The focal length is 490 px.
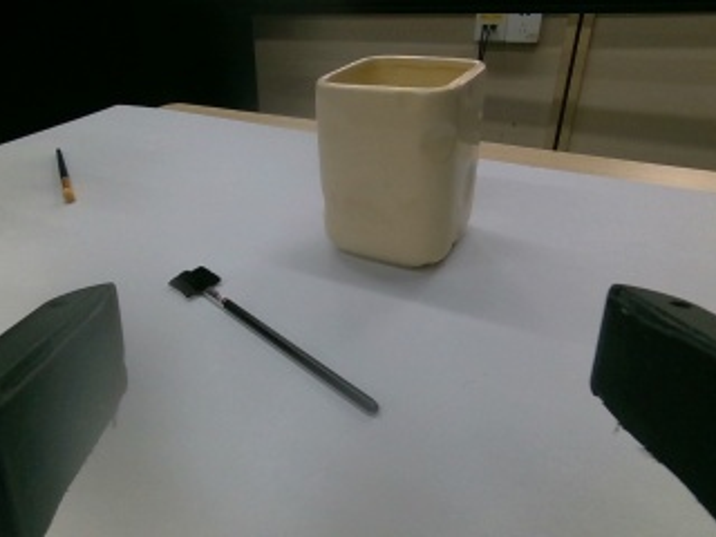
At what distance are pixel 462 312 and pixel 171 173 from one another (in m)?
0.327

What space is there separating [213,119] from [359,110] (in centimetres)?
40.3

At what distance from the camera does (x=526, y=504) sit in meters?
0.182

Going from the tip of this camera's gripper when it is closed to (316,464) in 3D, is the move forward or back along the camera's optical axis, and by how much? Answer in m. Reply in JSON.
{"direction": "forward", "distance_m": 0.082}

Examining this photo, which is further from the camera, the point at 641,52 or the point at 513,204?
the point at 641,52

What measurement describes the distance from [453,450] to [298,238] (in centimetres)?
19.3

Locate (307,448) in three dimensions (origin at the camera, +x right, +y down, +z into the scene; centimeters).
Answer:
(-2.1, 7.5, 20.2)

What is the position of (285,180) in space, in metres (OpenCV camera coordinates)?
(-0.067, -0.080, 0.438)

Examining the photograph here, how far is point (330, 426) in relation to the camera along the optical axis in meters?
0.211

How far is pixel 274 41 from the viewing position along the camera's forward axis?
1.722 metres

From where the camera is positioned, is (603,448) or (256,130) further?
(256,130)

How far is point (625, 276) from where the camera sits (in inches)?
11.80

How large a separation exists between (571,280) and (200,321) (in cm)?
21.7

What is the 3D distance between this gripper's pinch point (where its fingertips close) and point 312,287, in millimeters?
187

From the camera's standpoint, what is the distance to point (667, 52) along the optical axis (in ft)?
4.182

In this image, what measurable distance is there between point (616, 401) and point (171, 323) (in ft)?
0.772

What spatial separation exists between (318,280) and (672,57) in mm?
1368

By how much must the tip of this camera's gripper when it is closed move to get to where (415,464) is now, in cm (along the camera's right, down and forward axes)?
(2.4, 7.1, 8.3)

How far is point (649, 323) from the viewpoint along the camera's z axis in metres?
0.083

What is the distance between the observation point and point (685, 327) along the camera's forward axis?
7.8 centimetres

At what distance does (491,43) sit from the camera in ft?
4.669

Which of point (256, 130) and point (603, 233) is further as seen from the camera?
point (256, 130)

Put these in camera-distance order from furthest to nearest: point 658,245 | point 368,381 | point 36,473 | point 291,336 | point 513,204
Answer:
point 513,204
point 658,245
point 291,336
point 368,381
point 36,473

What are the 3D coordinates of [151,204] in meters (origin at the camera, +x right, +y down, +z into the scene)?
(-0.178, -0.055, 0.403)

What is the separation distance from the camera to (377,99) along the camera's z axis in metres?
0.254

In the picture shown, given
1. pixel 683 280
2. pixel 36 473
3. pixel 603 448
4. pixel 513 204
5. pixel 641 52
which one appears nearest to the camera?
pixel 36 473

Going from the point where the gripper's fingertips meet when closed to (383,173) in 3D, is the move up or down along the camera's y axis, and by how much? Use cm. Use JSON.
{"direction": "up", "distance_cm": 5.9}
